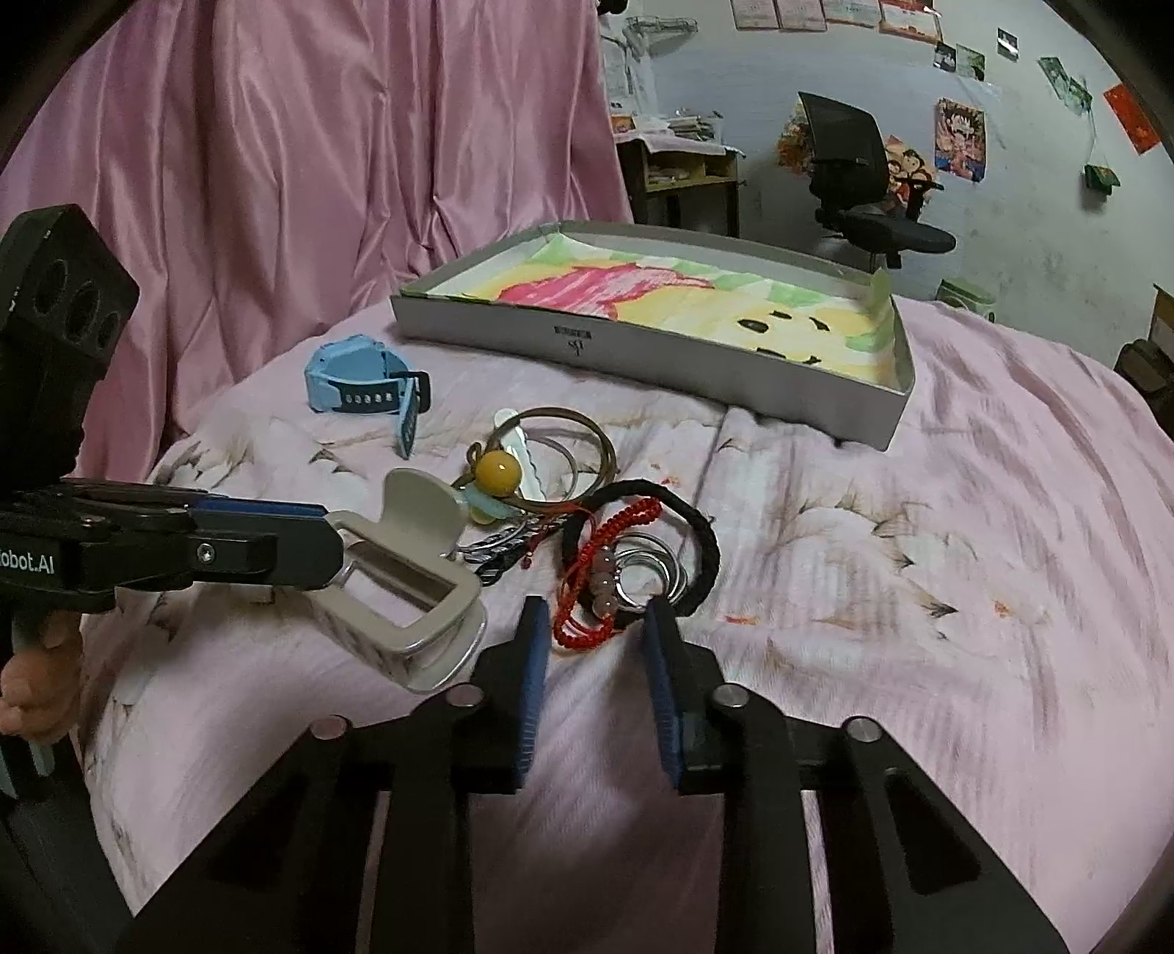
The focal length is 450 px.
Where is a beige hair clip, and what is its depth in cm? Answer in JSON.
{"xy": [419, 514], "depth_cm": 12.8}
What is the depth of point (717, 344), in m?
0.200
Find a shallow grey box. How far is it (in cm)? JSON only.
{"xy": [624, 338], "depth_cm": 22.2}
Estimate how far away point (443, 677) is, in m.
0.116
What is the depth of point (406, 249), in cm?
76.2
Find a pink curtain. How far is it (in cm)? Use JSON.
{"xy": [294, 184], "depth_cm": 35.9}
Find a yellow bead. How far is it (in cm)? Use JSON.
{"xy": [500, 467], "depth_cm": 16.4}
